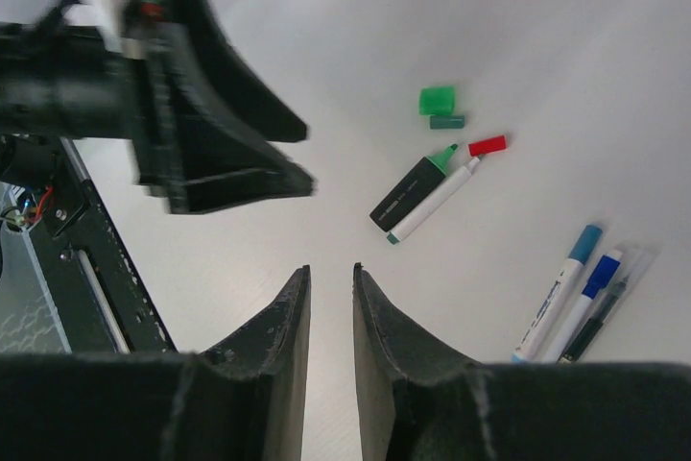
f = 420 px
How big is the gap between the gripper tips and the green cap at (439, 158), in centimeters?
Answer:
24.9 cm
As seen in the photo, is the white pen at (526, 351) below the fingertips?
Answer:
yes
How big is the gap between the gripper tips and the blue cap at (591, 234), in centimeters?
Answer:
25.6 cm
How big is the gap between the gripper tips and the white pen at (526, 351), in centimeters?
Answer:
22.9 cm
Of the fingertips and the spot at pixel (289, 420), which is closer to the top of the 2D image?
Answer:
the fingertips
